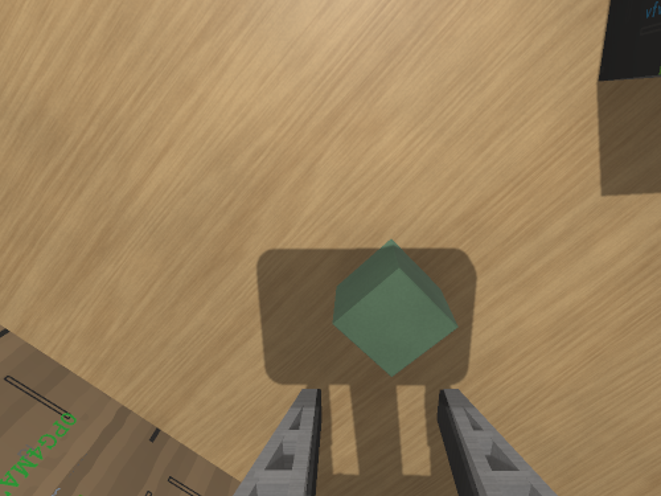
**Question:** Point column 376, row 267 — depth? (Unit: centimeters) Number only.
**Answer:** 11.7

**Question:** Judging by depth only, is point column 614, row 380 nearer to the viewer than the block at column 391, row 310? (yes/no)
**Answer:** no

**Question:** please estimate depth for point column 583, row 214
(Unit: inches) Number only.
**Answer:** 4.7

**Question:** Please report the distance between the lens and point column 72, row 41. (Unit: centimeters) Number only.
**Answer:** 11.3

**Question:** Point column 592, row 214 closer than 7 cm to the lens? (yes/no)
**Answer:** no

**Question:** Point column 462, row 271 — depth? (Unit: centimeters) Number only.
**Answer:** 13.0

